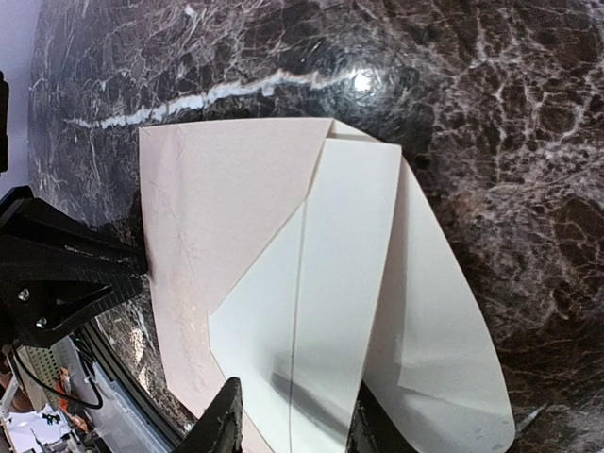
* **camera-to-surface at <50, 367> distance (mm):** 562
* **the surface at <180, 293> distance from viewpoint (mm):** 141
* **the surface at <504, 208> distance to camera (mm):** 60
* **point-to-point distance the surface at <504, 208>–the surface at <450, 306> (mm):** 26
